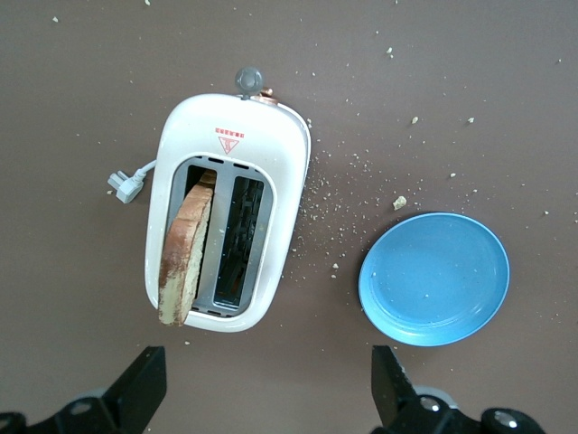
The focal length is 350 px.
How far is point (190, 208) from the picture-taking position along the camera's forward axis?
0.267 metres

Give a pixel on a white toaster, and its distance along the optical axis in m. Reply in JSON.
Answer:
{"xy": [228, 212], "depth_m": 0.307}

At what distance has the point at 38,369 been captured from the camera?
0.568 meters

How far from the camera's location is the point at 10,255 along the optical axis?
50.7 cm

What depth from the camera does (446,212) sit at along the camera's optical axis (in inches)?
18.04

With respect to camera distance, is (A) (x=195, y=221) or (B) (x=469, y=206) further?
(B) (x=469, y=206)

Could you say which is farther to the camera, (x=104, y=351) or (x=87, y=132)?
(x=104, y=351)

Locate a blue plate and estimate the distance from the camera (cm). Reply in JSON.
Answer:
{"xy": [435, 278], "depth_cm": 48.2}

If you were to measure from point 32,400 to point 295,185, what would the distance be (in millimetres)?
624

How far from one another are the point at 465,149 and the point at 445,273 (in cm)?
16.7

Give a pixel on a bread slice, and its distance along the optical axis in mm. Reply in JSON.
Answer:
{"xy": [183, 258], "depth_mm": 245}

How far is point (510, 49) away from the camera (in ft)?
1.308

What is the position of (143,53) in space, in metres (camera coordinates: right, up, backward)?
(-0.179, 0.200, -0.416)

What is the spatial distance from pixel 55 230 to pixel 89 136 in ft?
0.485

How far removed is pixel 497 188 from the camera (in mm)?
446

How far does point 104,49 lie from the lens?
0.417 m

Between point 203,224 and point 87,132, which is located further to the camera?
point 87,132

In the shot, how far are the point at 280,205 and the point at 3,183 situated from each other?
0.424 m

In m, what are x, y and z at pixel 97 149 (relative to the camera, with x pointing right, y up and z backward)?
(-0.254, 0.093, -0.453)

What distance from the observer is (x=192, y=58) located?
416 mm
